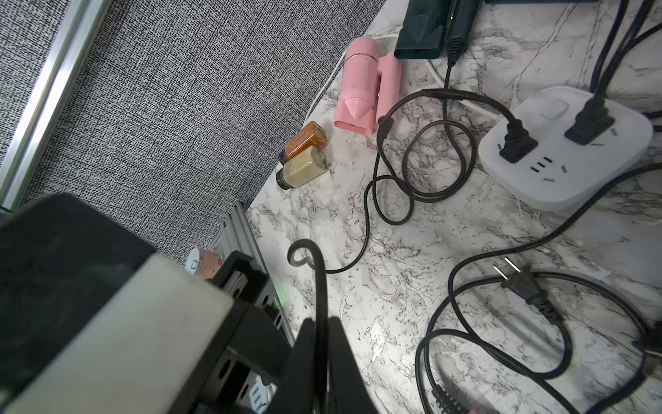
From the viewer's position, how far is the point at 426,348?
24.7 cm

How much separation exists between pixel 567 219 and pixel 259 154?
599 mm

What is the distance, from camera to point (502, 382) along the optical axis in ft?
0.704

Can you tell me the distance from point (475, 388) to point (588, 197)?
0.199 m

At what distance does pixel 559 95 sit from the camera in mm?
234

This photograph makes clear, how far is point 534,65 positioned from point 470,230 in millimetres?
207

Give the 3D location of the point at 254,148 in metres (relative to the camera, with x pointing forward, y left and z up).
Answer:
(0.624, 0.183, 0.131)

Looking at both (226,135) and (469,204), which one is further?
(226,135)

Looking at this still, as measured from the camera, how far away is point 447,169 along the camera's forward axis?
310mm

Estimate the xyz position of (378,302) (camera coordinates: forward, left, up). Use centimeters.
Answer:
(31.3, -7.6, -12.8)

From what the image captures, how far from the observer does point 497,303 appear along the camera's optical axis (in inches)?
9.21

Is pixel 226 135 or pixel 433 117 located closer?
pixel 433 117

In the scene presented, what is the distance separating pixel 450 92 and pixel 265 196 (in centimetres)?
43.9

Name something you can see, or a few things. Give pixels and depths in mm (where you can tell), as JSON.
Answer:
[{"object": "thin black cord", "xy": [321, 287]}, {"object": "white power strip", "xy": [580, 168], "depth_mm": 205}, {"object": "loose two-pin plug", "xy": [522, 283], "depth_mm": 211}]

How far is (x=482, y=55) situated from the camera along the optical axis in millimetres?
330

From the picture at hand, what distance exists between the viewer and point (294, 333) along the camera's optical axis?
38.8cm

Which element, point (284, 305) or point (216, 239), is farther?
point (216, 239)

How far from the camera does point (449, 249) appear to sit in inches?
10.94
